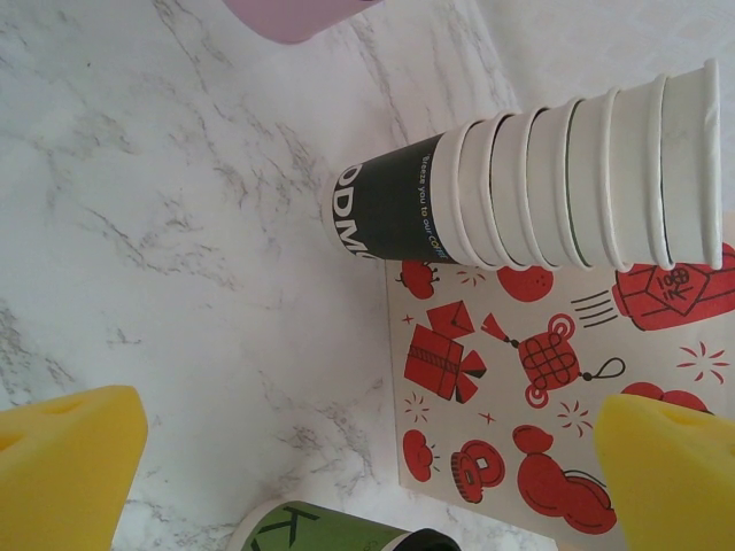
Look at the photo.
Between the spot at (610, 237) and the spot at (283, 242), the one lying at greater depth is the spot at (283, 242).
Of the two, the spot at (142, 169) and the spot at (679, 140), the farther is the spot at (142, 169).
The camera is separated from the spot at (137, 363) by 0.211 m.
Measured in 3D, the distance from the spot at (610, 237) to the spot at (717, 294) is 0.090 m.
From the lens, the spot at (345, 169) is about 0.326 m away.
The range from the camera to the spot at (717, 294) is 0.230 m.
